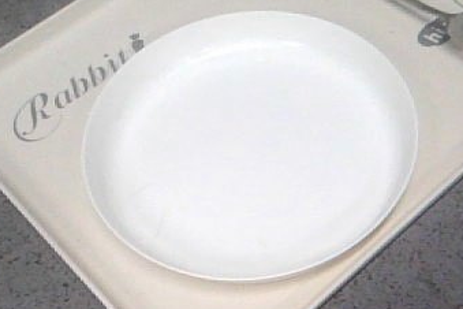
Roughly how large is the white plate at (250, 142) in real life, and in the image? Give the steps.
Real size ≈ 18.3 cm
Edges: (83, 145), (415, 145)
Size in the image = 415 − 83 = 332 px
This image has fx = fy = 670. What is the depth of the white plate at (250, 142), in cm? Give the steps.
Distance from the camera = focal length × real size / size in the image = 670 × 18.3 / 332 = 36.9 cm
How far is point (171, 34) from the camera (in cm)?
40.7
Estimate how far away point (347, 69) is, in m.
0.40
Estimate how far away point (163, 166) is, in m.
0.38
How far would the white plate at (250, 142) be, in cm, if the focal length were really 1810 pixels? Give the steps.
Distance from the camera = focal length × real size / size in the image = 1810 × 18.3 / 332 = 99.8 cm
